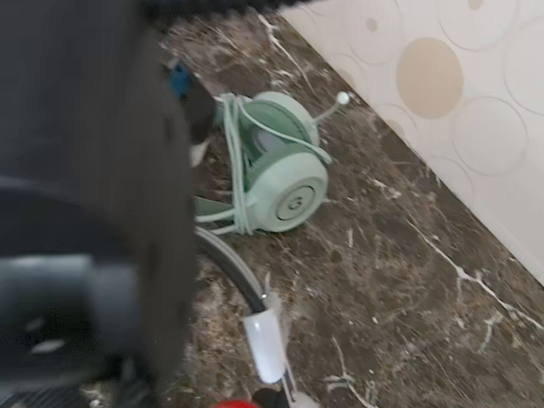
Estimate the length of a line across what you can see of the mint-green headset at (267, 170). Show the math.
True size ≈ 15.1 cm
Opposite edges: (256, 230), (283, 93)
Size in the image = sqrt((283 - 256)^2 + (230 - 93)^2) = 140 px
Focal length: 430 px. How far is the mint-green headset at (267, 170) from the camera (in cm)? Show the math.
Distance from the camera = focal length * true size / size in the image = 430 * 15.1 / 140 = 46.4 cm
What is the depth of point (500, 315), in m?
0.564
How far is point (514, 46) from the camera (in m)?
0.496
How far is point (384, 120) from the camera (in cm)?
67.6
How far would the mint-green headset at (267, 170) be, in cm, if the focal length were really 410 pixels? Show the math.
Distance from the camera = focal length * true size / size in the image = 410 * 15.1 / 140 = 44.2 cm
